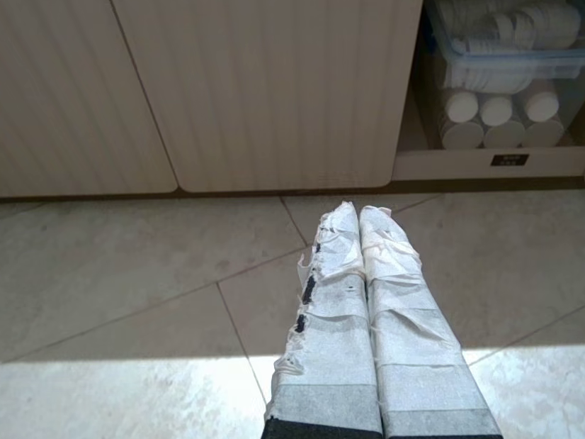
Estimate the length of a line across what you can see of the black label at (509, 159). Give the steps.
Actual span ≈ 6.6 cm
Edges: (492, 160), (526, 159)
Apparent span = √((526 - 492)² + (160 - 159)²) = 34 px
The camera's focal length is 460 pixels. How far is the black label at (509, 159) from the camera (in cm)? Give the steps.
Distance = focal length × actual span / apparent span = 460 × 6.6 / 34 = 89.3 cm
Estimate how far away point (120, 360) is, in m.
0.764
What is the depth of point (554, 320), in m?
0.803
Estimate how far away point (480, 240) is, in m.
0.904
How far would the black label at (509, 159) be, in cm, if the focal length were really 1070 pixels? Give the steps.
Distance = focal length × actual span / apparent span = 1070 × 6.6 / 34 = 207.7 cm
